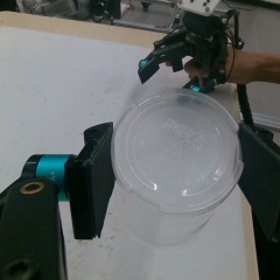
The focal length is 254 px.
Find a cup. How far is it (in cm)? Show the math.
Position in the image: (176, 140)
Edge pixels: (114, 173), (242, 158)
Apparent size = sqrt((242 - 114)**2 + (173 - 158)**2) = 129 px
True size ~ 5.0 cm
Depth = focal length * true size / apparent size = 254 * 5.0 / 129 = 9.8 cm
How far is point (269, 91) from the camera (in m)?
1.68
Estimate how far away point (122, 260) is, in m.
0.26
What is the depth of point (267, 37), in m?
2.10
